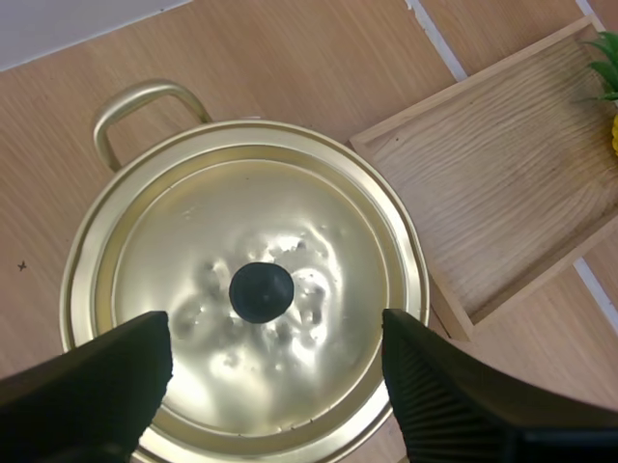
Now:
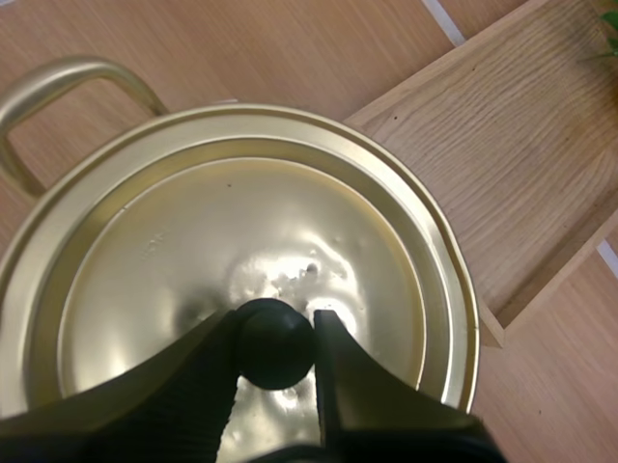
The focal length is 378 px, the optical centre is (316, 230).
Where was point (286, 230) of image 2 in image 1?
[285, 215]
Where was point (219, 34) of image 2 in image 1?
[257, 62]
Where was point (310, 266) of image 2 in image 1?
[300, 243]
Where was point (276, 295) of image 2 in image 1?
[272, 261]
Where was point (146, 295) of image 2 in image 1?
[179, 251]
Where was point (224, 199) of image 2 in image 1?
[242, 188]
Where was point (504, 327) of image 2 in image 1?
[474, 324]
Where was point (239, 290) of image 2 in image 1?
[245, 254]
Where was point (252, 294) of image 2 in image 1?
[253, 258]
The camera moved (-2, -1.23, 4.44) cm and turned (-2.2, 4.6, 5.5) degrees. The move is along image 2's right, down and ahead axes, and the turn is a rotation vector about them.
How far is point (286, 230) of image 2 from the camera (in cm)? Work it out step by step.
Match in image 1: (285, 215)
Lens distortion: small
With the camera's turn undone = (285, 215) rotated by (2.2, -4.6, -5.5) degrees = (252, 205)
Disparity in x = 252 − 286 = -34 px
Pixels from centre = 252 − 316 = -64 px
Depth = (focal length × move right − pixels from centre × move ahead) ÷ disparity = (378 × (-2) − (-64) × 4.44) ÷ (-34) = (-756 − (-284.16)) ÷ (-34) = -471.84 ÷ (-34) = 13.9 cm
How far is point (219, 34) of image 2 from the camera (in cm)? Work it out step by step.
Match in image 1: (257, 62)
Lens distortion: small
With the camera's turn undone = (257, 62) rotated by (2.2, -4.6, -5.5) degrees = (207, 49)
Disparity in y = 49 − 34 = 15 px
Pixels from centre = 49 − 230 = -181 px
Depth = (focal length × move down − pixels from centre × move ahead) ÷ disparity = (378 × (-1.23) − (-181) × 4.44) ÷ 15 = (-464.94 − (-803.64)) ÷ 15 = 338.7 ÷ 15 = 22.6 cm
